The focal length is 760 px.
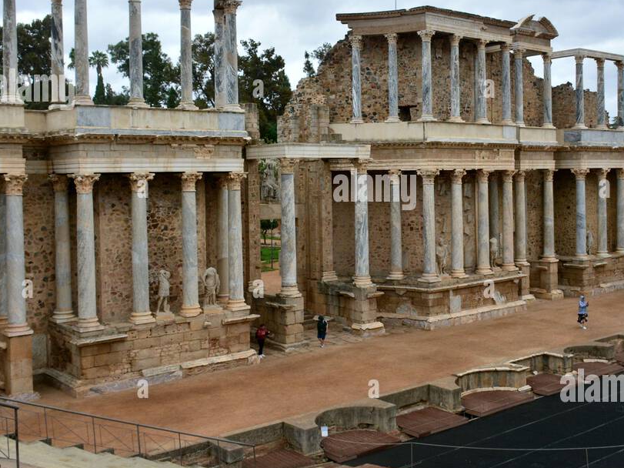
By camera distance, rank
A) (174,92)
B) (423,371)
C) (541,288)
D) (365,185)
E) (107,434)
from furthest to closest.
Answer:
1. (174,92)
2. (541,288)
3. (365,185)
4. (423,371)
5. (107,434)

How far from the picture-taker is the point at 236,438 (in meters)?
15.0

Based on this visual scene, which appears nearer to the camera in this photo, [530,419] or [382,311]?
[530,419]

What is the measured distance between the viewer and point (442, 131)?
2645cm

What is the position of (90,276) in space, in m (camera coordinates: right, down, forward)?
(-5.47, 1.06, 19.39)

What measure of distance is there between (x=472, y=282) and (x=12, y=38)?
53.9ft

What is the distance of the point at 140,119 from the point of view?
1979 centimetres

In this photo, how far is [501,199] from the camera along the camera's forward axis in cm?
2979

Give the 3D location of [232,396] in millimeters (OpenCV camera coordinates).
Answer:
(-1846, 3809, 18134)

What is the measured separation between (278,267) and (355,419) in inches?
1070

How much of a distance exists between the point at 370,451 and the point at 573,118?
23.6m

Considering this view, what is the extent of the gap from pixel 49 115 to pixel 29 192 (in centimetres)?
206

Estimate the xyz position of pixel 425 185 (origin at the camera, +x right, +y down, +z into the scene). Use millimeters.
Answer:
(3991, -1712, 26368)

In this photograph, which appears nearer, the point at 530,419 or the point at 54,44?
the point at 530,419

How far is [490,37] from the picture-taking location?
1101 inches

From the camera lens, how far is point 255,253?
24.5m

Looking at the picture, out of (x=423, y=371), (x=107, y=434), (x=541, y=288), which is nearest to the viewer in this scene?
(x=107, y=434)

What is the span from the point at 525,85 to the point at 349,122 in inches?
373

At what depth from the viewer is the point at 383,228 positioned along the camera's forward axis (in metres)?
27.9

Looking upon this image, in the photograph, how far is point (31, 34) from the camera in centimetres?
4630

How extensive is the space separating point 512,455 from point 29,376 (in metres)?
11.2

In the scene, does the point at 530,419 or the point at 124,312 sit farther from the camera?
the point at 124,312

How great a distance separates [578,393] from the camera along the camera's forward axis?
59.4 ft
